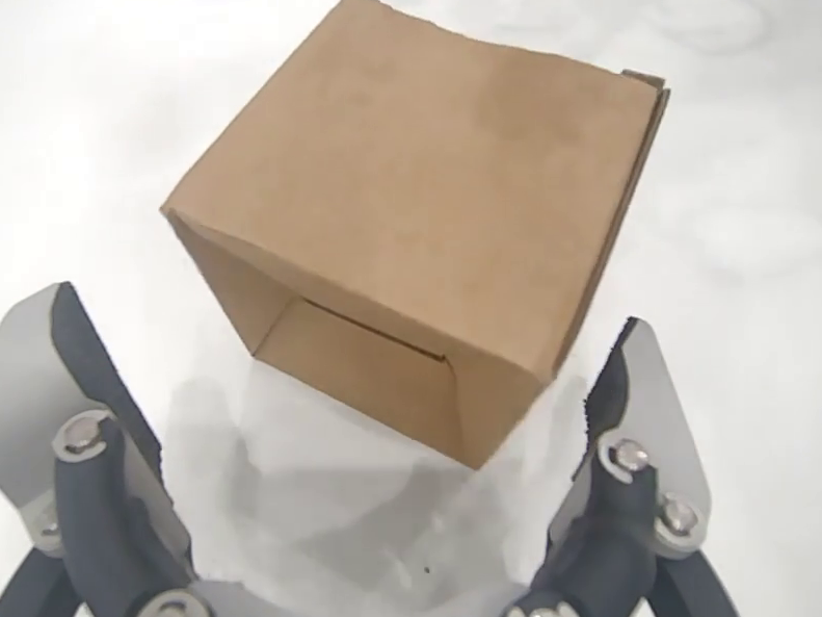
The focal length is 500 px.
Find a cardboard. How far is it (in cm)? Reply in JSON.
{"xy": [401, 227], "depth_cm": 8.9}
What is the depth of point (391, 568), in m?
0.14
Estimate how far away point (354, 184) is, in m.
0.09
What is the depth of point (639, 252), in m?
0.18
